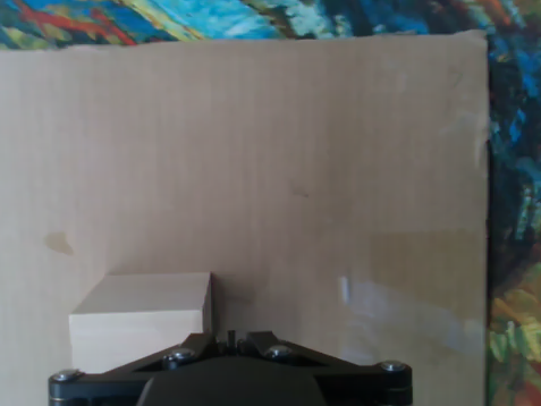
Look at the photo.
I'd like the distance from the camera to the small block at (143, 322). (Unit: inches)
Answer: Roughly 8.2 in from the viewpoint.
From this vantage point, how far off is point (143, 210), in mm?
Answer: It's roughly 276 mm from the lens.
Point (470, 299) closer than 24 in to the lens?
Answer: yes
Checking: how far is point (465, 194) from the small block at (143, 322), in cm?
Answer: 18.4 cm
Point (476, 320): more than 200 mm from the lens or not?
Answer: yes
